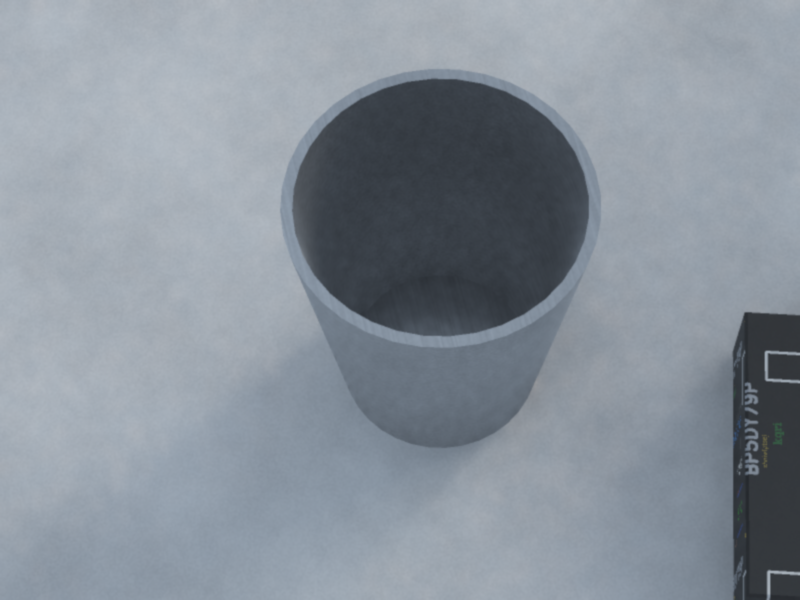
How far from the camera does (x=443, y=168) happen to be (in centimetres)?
54.7

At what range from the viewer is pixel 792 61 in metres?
0.625

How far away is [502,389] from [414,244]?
0.064 meters

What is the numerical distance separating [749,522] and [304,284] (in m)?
0.134

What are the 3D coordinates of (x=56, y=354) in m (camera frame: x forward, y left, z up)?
(0.583, 0.099, -0.016)

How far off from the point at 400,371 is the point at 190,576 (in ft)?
0.308

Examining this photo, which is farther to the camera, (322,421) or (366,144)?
(322,421)

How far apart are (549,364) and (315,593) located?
0.095 m

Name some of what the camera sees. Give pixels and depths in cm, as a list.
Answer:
- cup (440, 245): 57.6 cm

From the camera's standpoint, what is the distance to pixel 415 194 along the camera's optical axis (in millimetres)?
555

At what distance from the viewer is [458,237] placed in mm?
572

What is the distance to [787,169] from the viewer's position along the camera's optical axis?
1.991ft

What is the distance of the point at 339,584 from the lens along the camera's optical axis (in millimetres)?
550

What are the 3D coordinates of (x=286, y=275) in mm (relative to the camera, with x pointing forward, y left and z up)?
(593, 33, 7)

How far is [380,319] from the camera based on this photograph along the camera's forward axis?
0.582 meters

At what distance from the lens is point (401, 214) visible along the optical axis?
1.840 feet

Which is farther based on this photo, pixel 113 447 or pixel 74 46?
pixel 74 46

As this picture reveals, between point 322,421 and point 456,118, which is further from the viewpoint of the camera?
point 322,421
